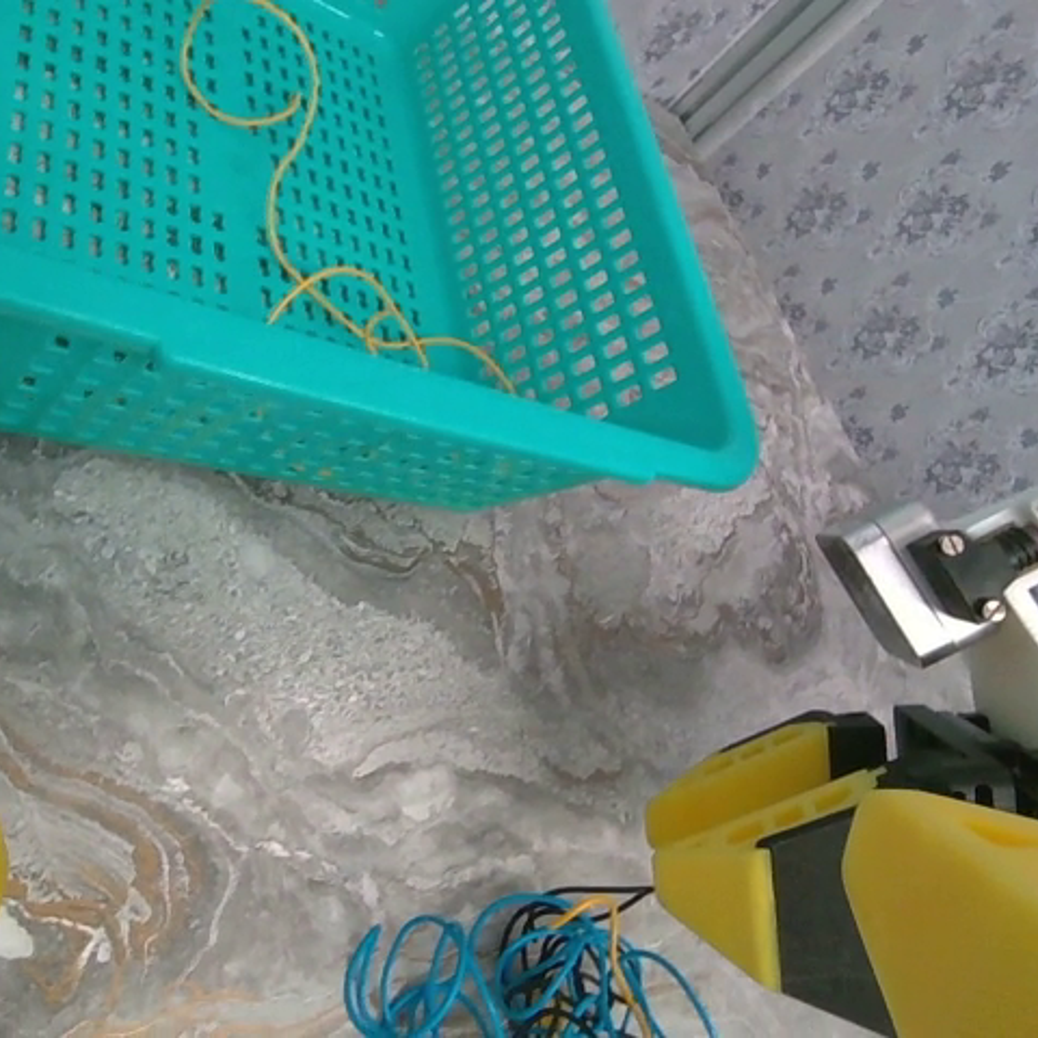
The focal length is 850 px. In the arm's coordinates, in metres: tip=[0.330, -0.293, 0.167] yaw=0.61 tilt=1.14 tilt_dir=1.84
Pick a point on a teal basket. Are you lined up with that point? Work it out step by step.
Teal basket: at (14, 150)
Where the gripper would land, going straight down: (55, 959)
Gap right in the picture: about -0.071 m
Gap up in the picture: about 0.237 m
Picture right, in the arm's axes = (cos(yaw), sin(yaw)) = (cos(0.61), sin(0.61)) = (0.820, 0.573)
Picture up, in the arm's axes = (-sin(yaw), cos(yaw)) = (-0.573, 0.820)
Move = gap right * picture right + gap up * picture up = -0.071 * (0.820, 0.573) + 0.237 * (-0.573, 0.820) = (-0.194, 0.154) m
New position = tip + move = (0.330, -0.293) + (-0.194, 0.154) = (0.136, -0.139) m
Distance to move = sqrt((-0.194)^2 + 0.154^2) = 0.248 m
Lined up (within 0.02 m)? 0.248 >= 0.02, so no
